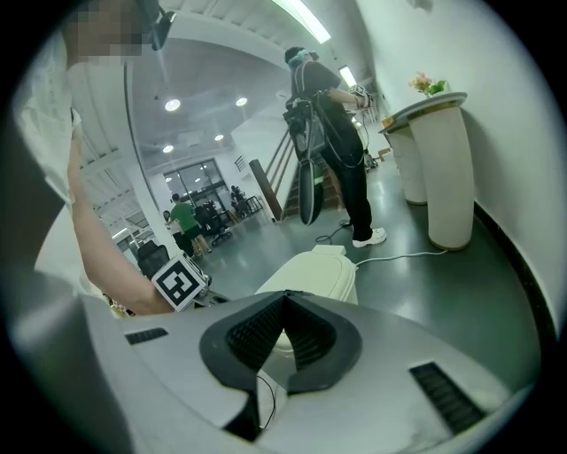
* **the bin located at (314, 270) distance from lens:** 35.4 centimetres
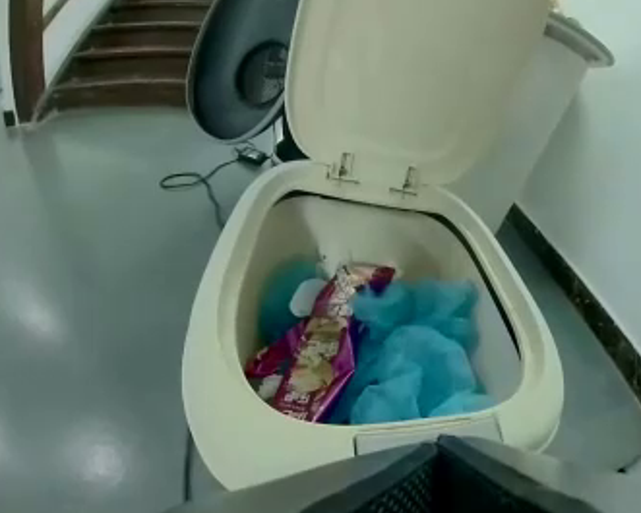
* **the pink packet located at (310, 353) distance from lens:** 25.7 centimetres
